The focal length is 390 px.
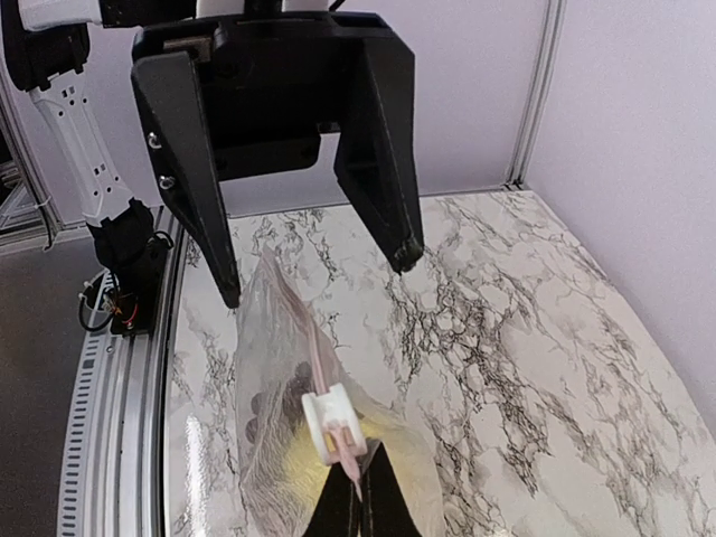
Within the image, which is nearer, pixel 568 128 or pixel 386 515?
pixel 386 515

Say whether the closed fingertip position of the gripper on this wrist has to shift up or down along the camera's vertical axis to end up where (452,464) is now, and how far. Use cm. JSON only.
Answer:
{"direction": "down", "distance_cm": 16.2}

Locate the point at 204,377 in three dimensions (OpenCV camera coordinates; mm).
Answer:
(-178, 138, 441)

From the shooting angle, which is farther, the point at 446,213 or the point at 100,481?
the point at 446,213

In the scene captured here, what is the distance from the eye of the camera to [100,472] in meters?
0.334

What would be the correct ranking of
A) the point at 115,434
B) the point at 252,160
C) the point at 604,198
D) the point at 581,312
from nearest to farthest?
the point at 252,160, the point at 115,434, the point at 581,312, the point at 604,198

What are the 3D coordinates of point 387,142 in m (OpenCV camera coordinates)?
(0.012, -0.038, 0.115)

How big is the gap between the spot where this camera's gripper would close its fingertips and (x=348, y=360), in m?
0.379

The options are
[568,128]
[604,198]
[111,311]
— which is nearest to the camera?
[111,311]

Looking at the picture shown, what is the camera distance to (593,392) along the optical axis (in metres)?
0.420

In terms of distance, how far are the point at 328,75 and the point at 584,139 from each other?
26.70 inches

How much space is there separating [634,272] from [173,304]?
741mm

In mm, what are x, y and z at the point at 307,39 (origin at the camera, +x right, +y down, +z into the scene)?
(-14, -76, 114)

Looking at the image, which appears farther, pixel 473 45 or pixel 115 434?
pixel 473 45

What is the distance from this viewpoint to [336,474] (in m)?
0.075

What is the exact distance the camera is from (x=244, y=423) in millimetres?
400

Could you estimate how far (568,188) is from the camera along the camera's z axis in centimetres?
67.3

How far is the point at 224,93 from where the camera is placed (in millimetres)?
130

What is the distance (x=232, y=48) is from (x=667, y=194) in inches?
24.67

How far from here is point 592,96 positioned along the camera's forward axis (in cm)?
56.0

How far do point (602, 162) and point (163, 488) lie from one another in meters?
0.815

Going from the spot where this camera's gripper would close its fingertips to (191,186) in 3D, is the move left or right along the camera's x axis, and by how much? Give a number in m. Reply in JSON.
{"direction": "left", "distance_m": 0.042}

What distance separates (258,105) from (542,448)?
1.450 feet

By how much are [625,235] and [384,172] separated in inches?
24.82

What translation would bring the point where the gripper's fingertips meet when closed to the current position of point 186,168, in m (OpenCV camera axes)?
(-0.044, -0.078, 0.001)

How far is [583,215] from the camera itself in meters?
0.644

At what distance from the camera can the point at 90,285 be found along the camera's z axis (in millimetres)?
541
